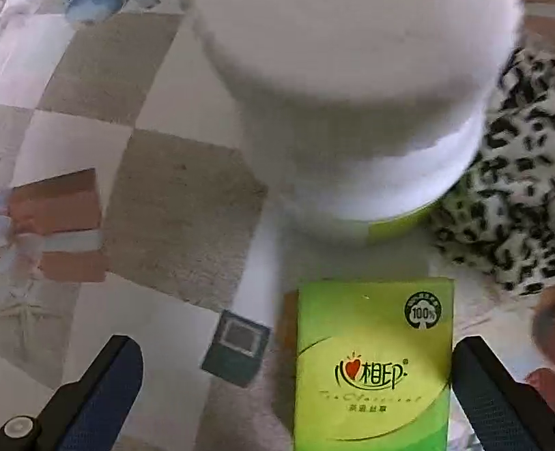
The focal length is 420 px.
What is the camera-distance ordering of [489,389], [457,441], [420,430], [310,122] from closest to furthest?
[310,122] < [489,389] < [420,430] < [457,441]

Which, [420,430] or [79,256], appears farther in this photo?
[79,256]

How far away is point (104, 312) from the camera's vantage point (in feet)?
0.520

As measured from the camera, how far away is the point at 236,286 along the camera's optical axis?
15.0 centimetres

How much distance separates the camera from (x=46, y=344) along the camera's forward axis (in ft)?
0.530

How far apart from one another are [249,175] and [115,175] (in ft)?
0.195

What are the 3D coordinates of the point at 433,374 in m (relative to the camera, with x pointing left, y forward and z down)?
(-0.044, 0.108, 0.042)

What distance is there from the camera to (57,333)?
0.161 m

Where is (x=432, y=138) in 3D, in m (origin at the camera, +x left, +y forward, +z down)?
(-0.023, 0.060, -0.013)

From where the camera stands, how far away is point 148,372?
0.494 feet

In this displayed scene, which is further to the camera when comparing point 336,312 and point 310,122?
point 336,312

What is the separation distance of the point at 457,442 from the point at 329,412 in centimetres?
5.6

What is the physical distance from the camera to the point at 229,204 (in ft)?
0.512

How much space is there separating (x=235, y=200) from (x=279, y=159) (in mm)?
81

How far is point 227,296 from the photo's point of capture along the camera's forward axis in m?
0.150

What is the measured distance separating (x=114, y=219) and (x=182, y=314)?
5.0 centimetres

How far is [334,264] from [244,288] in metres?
0.033

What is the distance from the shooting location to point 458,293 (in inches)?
5.31

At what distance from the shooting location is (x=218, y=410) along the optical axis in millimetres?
143

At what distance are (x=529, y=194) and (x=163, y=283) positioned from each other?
0.429 ft

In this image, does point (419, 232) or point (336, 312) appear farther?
point (419, 232)

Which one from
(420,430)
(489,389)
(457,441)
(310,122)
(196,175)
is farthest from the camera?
(196,175)

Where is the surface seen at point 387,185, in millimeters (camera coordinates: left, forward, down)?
(-20, 75, -7)
